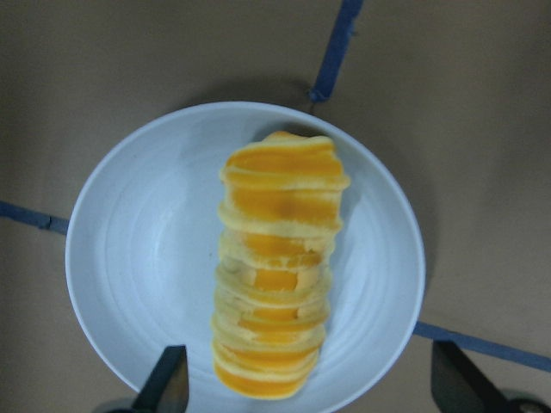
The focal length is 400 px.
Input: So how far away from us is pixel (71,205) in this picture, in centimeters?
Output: 23.9 cm
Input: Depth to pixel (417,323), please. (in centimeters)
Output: 25.2 cm
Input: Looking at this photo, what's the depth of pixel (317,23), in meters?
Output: 0.202 m
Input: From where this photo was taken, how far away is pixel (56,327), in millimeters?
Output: 265 mm
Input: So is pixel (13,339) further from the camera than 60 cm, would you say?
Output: No
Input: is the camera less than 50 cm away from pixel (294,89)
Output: Yes
